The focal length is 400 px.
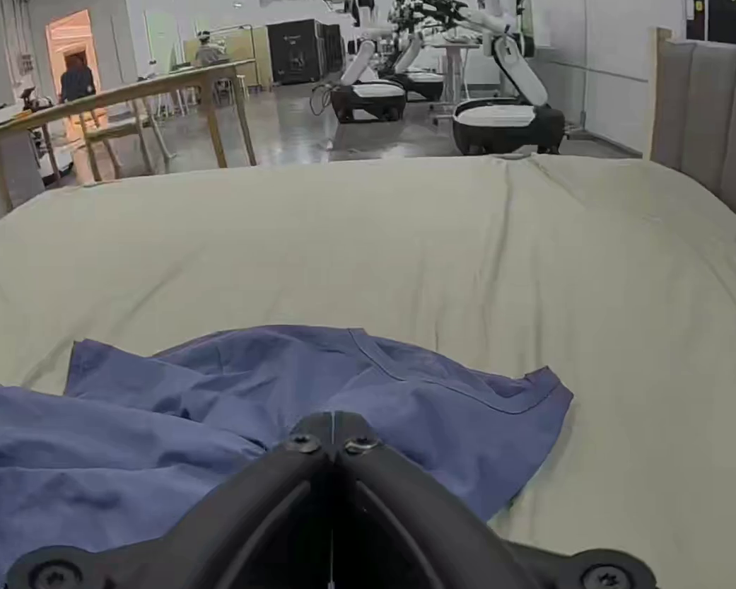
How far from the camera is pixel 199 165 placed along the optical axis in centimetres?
297.9

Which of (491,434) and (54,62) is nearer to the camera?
(491,434)

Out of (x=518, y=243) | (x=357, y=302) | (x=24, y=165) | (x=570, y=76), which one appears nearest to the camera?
(x=357, y=302)

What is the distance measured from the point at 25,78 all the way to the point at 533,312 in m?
8.624

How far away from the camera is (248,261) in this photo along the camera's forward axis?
1.927ft

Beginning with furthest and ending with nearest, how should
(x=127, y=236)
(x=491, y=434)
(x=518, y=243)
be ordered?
(x=127, y=236), (x=518, y=243), (x=491, y=434)

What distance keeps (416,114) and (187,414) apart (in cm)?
402.7

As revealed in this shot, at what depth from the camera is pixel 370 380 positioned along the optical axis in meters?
0.355

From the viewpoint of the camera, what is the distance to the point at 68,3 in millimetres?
4393

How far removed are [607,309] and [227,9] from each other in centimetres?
860.7

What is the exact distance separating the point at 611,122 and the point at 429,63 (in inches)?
108.15

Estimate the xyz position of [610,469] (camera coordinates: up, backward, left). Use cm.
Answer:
(-14.9, -27.9, -20.1)

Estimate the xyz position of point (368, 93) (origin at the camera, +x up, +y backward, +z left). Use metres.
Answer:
(1.814, -3.337, -0.030)

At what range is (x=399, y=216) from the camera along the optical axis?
0.689 m

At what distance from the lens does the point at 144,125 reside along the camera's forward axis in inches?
102.98

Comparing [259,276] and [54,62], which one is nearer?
[259,276]

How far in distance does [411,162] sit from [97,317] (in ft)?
2.559

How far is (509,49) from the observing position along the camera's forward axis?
2011mm

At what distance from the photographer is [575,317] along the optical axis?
1.431ft

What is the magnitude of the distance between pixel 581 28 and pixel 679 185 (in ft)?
8.524

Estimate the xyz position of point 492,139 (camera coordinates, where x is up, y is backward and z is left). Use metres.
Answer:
(0.898, -2.195, -0.754)

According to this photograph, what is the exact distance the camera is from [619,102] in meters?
2.285

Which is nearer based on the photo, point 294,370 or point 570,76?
point 294,370
